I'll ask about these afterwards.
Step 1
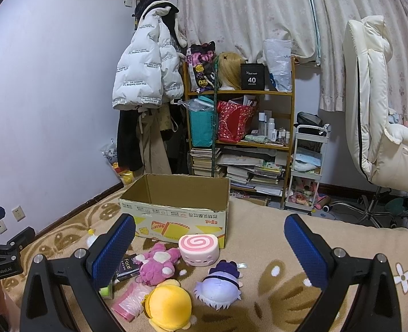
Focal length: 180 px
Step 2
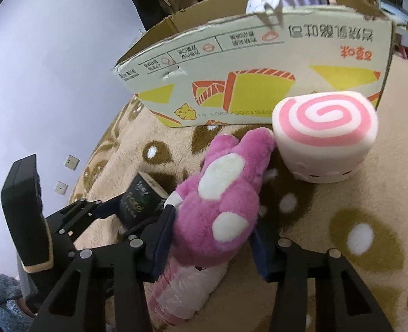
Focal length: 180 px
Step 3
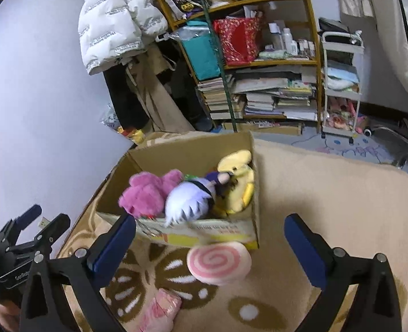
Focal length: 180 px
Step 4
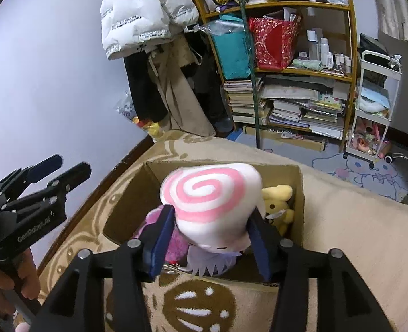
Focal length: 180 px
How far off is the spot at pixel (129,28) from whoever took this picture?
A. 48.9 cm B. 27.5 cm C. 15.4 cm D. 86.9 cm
A
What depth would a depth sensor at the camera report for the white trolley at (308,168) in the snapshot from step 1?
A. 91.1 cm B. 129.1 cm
A
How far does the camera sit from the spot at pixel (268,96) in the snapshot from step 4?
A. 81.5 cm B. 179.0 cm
A
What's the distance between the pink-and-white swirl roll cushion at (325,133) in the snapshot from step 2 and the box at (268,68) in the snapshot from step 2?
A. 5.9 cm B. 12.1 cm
A
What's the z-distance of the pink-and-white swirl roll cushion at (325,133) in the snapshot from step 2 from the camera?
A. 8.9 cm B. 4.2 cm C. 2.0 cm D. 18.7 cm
A
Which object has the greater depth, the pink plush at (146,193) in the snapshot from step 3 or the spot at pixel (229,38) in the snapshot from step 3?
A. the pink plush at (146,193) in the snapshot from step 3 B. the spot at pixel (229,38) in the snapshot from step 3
B
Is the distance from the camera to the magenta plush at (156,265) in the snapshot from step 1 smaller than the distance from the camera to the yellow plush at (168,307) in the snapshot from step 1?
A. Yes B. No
B
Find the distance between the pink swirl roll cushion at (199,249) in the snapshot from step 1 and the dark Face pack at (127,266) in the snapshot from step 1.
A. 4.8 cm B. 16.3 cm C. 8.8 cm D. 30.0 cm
B
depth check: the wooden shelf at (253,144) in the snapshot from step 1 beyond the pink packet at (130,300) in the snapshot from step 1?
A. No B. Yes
B
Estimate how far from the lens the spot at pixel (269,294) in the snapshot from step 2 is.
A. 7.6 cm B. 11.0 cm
B
